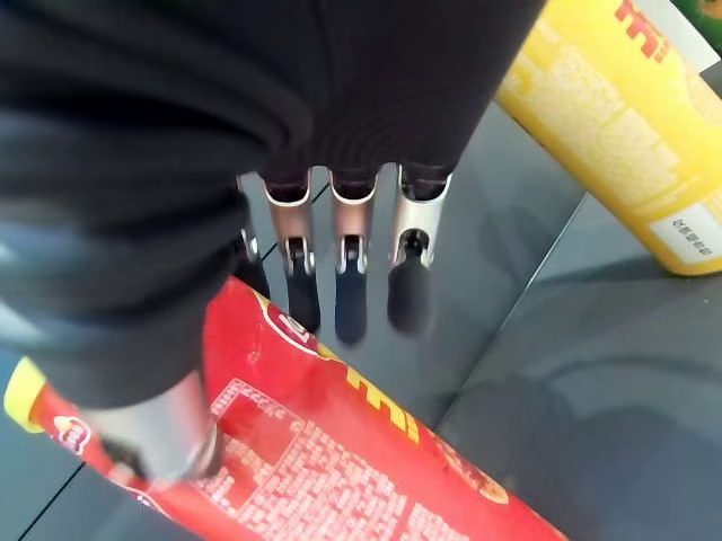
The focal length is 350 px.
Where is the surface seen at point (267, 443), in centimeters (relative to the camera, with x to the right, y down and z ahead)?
(-2.2, 4.6, 10.5)

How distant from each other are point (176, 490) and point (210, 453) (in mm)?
15

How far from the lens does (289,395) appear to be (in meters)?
0.112

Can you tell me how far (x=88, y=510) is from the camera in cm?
27.2

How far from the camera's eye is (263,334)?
0.118 m

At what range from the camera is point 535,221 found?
1.126 feet

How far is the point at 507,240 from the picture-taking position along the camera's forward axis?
33.7 cm

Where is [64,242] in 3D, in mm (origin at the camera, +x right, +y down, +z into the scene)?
(-36, -6, 46)

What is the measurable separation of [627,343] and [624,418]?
0.172 feet

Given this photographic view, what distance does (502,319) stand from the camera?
0.332 m

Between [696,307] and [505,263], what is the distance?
0.153 m

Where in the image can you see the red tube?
(337, 452)

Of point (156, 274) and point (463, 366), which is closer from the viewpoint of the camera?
point (156, 274)

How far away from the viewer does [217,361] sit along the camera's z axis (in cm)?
11.0

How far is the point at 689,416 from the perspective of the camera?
15.7 cm

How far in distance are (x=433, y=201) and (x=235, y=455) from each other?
0.100 m

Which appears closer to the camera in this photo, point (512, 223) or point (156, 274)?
point (156, 274)

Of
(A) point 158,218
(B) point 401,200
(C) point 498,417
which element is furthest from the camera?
(C) point 498,417

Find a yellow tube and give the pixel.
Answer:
(633, 125)
